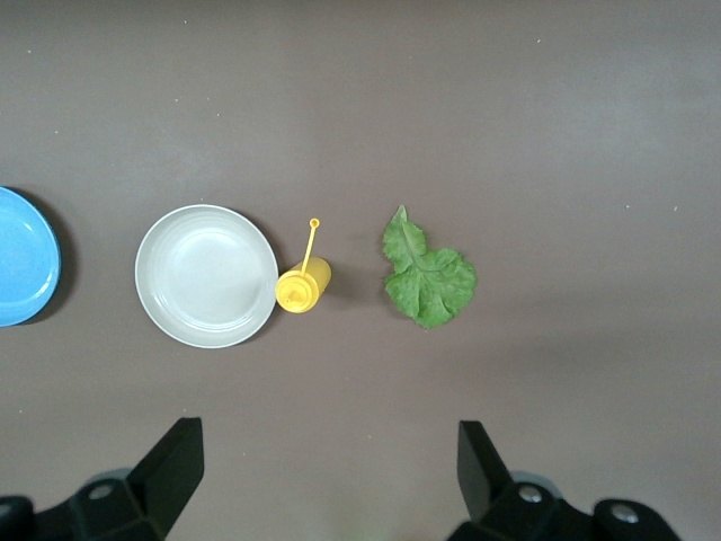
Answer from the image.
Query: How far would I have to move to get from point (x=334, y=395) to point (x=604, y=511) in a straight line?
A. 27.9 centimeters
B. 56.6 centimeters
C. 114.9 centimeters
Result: B. 56.6 centimeters
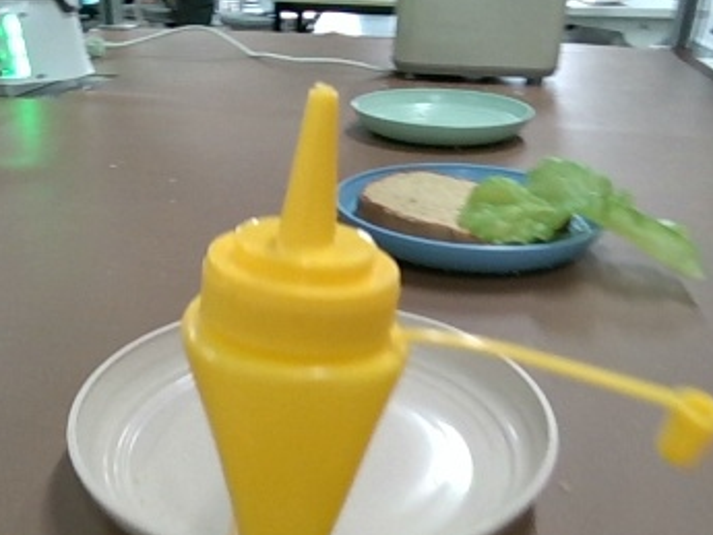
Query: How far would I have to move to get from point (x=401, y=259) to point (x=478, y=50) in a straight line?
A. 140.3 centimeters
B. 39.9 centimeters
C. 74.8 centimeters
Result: C. 74.8 centimeters
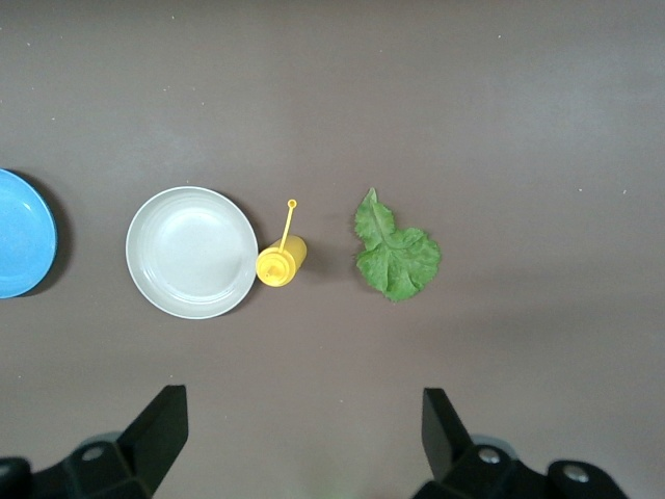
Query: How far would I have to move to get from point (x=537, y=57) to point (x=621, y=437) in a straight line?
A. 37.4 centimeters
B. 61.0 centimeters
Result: B. 61.0 centimeters
